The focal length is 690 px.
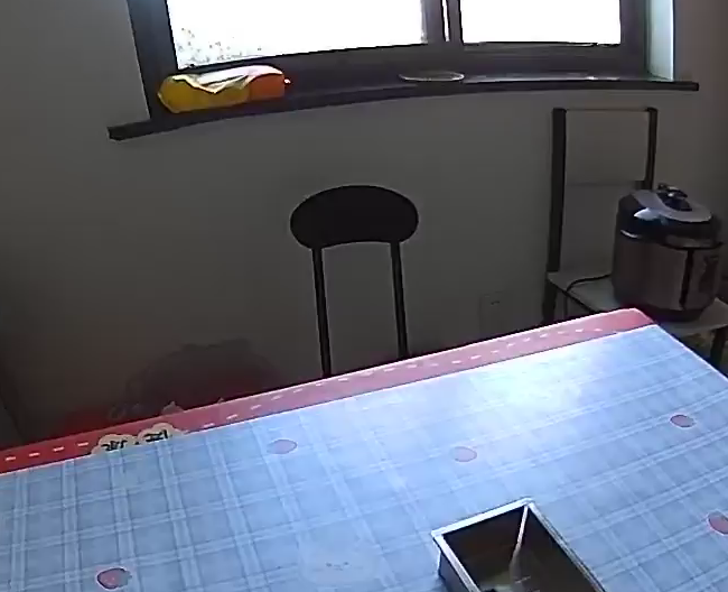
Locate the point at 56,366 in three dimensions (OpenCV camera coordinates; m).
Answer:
(-0.657, 0.142, 1.375)

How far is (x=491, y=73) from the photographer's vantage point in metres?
1.664

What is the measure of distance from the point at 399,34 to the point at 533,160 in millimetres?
446

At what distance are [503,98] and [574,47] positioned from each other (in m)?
0.394

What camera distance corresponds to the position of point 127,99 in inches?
50.03

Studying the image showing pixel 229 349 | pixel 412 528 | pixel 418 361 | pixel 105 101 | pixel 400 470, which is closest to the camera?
pixel 412 528

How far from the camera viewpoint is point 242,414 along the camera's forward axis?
0.745 metres

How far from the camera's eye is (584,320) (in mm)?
932

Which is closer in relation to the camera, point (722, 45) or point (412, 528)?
point (412, 528)

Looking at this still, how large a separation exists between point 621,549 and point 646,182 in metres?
1.539

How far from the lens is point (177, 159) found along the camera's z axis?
134.7 cm

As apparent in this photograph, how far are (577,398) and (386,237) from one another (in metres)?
0.676

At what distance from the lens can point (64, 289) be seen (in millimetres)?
1334

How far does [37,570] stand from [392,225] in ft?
3.218

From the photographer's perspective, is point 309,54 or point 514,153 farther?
point 514,153

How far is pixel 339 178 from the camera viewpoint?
1502 millimetres

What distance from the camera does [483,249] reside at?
5.688ft

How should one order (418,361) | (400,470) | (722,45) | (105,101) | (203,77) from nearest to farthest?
(400,470), (418,361), (105,101), (203,77), (722,45)

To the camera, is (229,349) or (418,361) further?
(229,349)

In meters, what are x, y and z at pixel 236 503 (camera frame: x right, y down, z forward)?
(-0.116, 0.193, 0.616)

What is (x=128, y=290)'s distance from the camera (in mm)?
1391

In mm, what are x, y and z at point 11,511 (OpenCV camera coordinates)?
(-343, 210, 592)

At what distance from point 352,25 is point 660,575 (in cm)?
135.6
